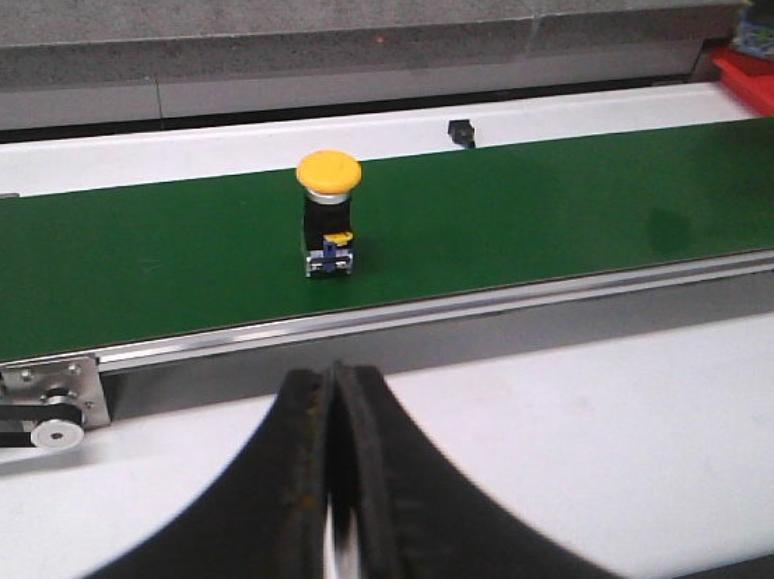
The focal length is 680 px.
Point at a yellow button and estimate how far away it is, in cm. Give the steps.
Position in the image: (329, 174)
Edges: (297, 172), (360, 172)
Apparent size = 360 − 297 = 63 px
True size ≈ 3.6 cm
Depth = focal length × true size / apparent size = 680 × 3.6 / 63 = 38.9 cm
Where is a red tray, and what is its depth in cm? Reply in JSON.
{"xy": [749, 76], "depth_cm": 78.8}
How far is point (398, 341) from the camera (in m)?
0.49
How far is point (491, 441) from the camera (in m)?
0.43
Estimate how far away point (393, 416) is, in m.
0.10
